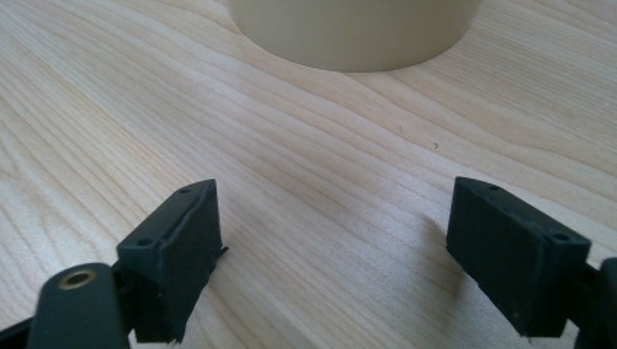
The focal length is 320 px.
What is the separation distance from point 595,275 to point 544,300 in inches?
0.40

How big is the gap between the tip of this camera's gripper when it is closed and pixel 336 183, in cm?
0.7

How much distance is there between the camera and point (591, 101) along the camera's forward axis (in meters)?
0.137

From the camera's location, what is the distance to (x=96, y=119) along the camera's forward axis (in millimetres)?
131

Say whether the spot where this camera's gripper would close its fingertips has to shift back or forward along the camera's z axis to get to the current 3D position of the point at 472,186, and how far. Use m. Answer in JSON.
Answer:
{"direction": "back", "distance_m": 0.030}

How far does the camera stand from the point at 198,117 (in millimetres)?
131

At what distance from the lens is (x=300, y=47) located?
0.456 feet

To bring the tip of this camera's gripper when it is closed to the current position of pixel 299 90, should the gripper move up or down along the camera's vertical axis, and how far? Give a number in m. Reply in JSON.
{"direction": "up", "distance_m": 0.045}

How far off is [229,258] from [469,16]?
0.148m

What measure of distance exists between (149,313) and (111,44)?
14.4 centimetres

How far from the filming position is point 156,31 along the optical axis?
158 millimetres

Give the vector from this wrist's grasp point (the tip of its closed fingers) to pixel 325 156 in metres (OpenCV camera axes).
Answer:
(-0.002, -0.016, 0.010)

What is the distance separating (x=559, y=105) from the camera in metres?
0.136

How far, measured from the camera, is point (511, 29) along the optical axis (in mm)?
160

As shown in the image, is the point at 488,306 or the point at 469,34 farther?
the point at 469,34

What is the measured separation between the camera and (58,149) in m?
0.123

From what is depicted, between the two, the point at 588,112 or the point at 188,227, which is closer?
the point at 188,227

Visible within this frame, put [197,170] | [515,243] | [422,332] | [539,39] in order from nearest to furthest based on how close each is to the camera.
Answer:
1. [515,243]
2. [422,332]
3. [197,170]
4. [539,39]

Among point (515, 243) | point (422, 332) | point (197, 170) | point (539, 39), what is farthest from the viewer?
point (539, 39)

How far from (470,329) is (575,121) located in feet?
0.333

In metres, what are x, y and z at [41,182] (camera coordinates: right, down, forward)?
(-0.098, 0.003, 0.116)

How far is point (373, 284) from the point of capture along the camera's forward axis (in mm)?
99

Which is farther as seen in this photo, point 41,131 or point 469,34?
point 469,34

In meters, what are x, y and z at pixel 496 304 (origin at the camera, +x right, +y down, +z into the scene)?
(0.044, 0.030, 0.073)

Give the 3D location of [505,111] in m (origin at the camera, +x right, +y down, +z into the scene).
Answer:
(0.085, -0.027, 0.134)

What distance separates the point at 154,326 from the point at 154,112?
9.6 centimetres

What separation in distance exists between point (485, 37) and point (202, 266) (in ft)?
0.550
